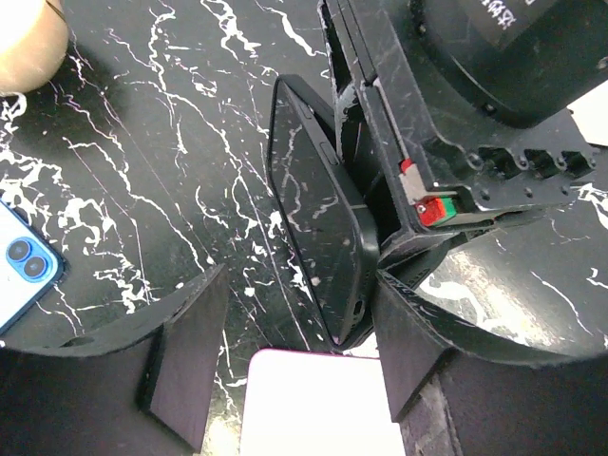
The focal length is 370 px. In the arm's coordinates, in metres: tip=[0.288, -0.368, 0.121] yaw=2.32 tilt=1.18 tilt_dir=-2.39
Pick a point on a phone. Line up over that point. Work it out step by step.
Phone: pixel (330, 223)
Where the gripper would land: (302, 308)
Gap right in the image ≈ 0.011 m
Gap up in the image ≈ 0.020 m
Image right, in the arm's axes = (cos(yaw), sin(yaw)) = (cos(2.32), sin(2.32)) = (-0.681, 0.732)
Image up, in the arm's axes = (-sin(yaw), cos(yaw)) = (-0.732, -0.681)
Move = gap right × image right + gap up × image up = 0.011 × (-0.681, 0.732) + 0.020 × (-0.732, -0.681) = (-0.022, -0.006) m
New position = tip + move = (0.288, -0.368) + (-0.022, -0.006) = (0.266, -0.374) m
Distance to move = √((-0.022)² + (-0.006)²) = 0.023 m
Lined up before moving (within 0.02 m)? 0.023 ≥ 0.02, so no
